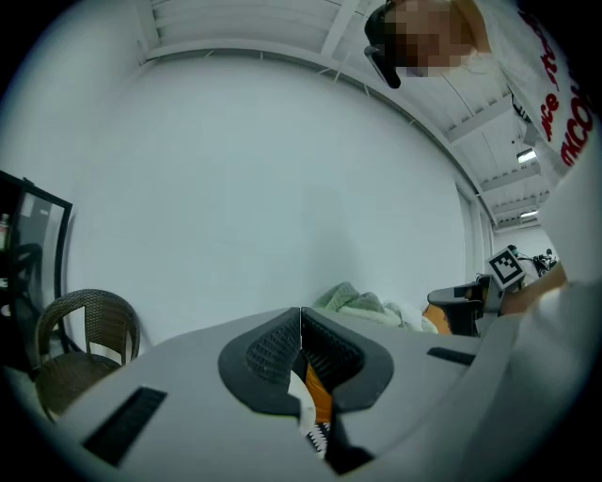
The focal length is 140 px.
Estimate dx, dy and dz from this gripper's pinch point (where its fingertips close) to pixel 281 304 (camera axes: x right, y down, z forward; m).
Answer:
(-0.085, 0.237, 0.461)

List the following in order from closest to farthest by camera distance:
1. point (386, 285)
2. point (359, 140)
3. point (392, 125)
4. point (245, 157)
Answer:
point (245, 157) → point (386, 285) → point (359, 140) → point (392, 125)

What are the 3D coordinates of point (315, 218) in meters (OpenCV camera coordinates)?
(0.075, -0.084, 0.672)

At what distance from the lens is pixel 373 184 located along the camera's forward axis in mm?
820

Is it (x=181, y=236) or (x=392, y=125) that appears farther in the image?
(x=392, y=125)

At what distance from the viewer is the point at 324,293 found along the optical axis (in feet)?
2.007

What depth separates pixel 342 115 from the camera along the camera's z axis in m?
0.880

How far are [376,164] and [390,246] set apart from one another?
0.571 metres

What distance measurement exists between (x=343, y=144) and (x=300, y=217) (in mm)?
605

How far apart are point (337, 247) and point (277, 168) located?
486mm

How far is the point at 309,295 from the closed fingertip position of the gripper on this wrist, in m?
0.541

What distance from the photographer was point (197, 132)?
573mm

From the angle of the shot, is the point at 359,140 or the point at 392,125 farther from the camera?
the point at 392,125

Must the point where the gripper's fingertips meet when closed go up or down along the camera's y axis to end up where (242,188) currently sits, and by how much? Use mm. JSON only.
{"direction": "up", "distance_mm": 269}

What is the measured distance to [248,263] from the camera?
0.564m

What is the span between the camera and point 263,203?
618 mm

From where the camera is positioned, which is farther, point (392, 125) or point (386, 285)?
point (392, 125)

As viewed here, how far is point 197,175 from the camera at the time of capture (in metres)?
0.552

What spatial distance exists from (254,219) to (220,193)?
0.197m

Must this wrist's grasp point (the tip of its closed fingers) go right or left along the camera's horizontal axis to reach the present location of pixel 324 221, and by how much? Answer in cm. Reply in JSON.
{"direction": "right", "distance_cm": 11.3}

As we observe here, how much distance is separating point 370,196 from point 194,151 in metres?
1.001

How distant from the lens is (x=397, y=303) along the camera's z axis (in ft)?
2.067

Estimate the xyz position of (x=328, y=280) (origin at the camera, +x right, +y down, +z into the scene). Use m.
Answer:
(0.134, 0.203, 0.640)

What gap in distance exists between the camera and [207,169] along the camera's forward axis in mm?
569

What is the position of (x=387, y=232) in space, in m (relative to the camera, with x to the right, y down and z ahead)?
(0.526, -0.026, 0.784)

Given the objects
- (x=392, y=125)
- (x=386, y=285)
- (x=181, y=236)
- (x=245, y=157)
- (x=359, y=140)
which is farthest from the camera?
(x=392, y=125)

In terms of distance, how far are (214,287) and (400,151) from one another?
1649 mm
